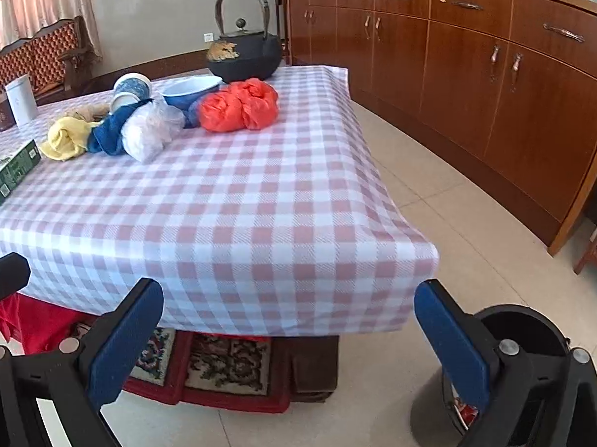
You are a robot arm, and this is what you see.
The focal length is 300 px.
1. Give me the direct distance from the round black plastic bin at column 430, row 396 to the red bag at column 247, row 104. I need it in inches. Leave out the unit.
19.4
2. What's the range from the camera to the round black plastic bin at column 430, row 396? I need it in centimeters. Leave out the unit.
34.8
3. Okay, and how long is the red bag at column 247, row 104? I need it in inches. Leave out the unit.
3.6
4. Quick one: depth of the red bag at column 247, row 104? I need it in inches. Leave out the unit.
13.3
